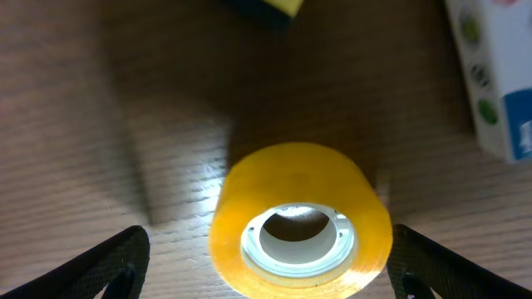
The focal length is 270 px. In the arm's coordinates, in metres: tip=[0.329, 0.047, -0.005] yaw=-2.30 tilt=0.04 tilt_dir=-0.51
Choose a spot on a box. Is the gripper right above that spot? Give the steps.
Box: pixel (490, 22)
Spot straight below the gripper: (262, 247)
Gap right in the image: about 0.050 m
Gap up in the image: about 0.072 m
Image right, in the arm's axes = (cos(yaw), sin(yaw)) = (cos(-2.30), sin(-2.30)) = (-0.666, -0.746)
Image up, in the arm's axes = (-sin(yaw), cos(yaw)) = (0.746, -0.666)
Move = gap right * image right + gap up * image up = 0.050 * (-0.666, -0.746) + 0.072 * (0.746, -0.666) = (0.020, -0.085) m
Goal = tip + move = (0.329, 0.047) + (0.020, -0.085) = (0.349, -0.038) m
Distance to move = sqrt(0.020^2 + (-0.085)^2) = 0.087 m
Lined up (within 0.02 m)? 0.087 >= 0.02, so no
